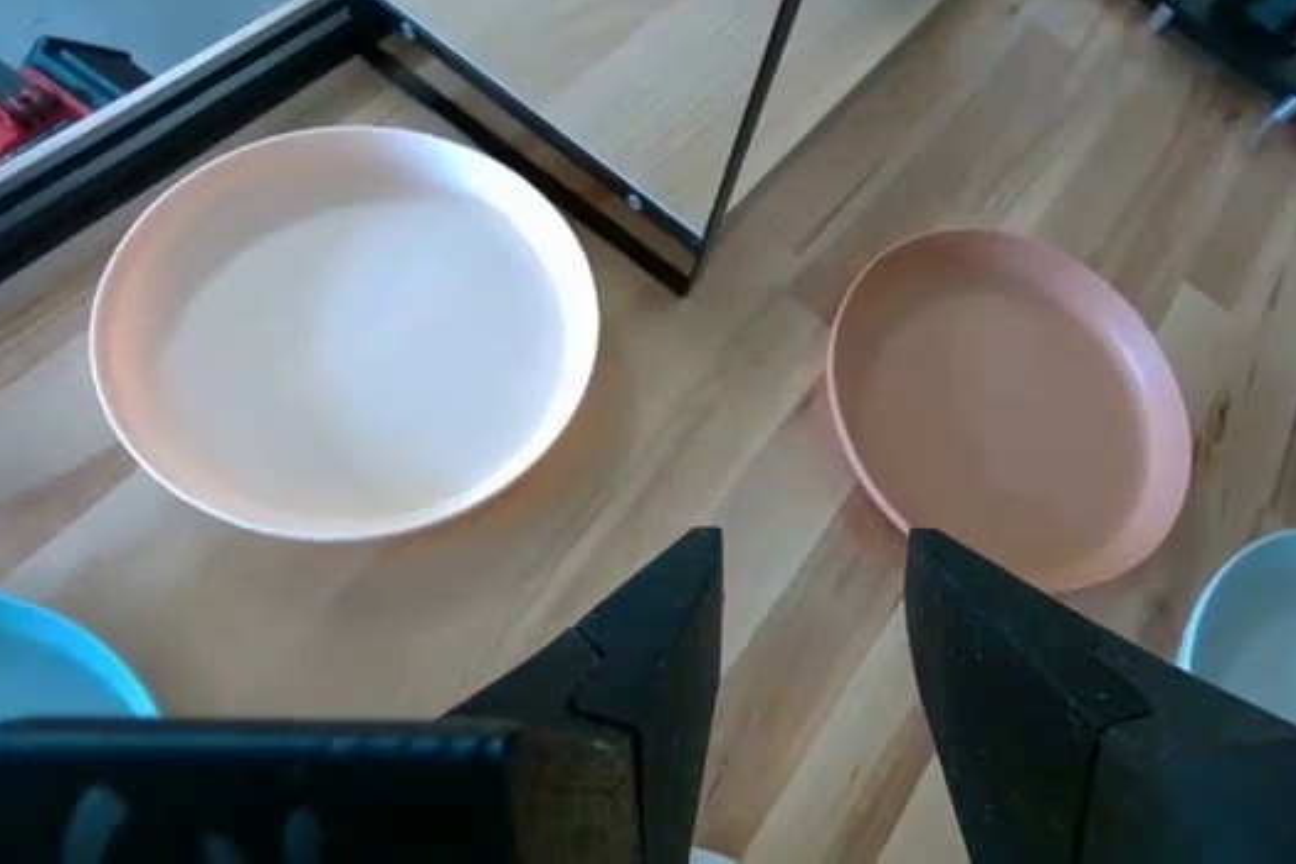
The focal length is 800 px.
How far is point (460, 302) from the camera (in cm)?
35.4
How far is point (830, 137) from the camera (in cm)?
44.5
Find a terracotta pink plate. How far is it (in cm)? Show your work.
Location: (1013, 428)
Edges: (834, 328), (1189, 478)
Size in pixels = sqrt((1189 - 834)**2 + (478 - 328)**2) = 385 px
Actual size ~ 18.9 cm
Distance from the camera = focal length * actual size / size in pixels = 800 * 18.9 / 385 = 39.3 cm
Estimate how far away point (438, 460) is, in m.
0.326
